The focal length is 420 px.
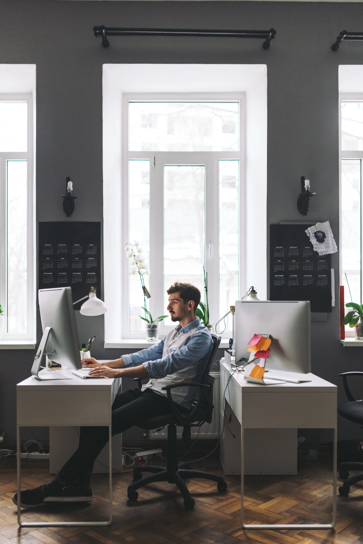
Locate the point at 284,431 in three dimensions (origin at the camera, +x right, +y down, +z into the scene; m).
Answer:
(0.69, 1.06, 2.82)

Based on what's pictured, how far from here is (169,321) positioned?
3.63 m

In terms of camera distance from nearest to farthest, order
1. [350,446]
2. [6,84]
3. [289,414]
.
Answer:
[289,414], [350,446], [6,84]

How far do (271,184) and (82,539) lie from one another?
2.55 metres

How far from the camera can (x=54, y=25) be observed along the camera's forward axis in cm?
320

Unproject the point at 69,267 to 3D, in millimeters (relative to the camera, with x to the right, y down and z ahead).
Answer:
(-844, -32, 3188)

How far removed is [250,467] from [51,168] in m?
2.57

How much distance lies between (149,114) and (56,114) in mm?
839

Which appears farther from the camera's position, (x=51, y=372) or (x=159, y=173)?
(x=159, y=173)

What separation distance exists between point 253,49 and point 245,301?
2034 mm

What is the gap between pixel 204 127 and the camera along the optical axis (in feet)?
12.1

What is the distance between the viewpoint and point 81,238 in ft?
10.5

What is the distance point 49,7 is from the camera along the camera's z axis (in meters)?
3.19

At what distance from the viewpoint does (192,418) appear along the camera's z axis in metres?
2.44

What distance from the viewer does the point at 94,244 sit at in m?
3.20

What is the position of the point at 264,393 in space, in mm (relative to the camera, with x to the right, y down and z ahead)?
(428, 626, 2182)

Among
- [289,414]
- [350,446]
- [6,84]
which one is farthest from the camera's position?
[6,84]

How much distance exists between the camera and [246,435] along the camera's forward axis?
2.82 meters

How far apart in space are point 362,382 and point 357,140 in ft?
6.71

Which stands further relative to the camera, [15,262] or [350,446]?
[15,262]

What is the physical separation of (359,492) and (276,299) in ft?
4.39

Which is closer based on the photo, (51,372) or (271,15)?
(51,372)

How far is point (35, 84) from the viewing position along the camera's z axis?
321 cm
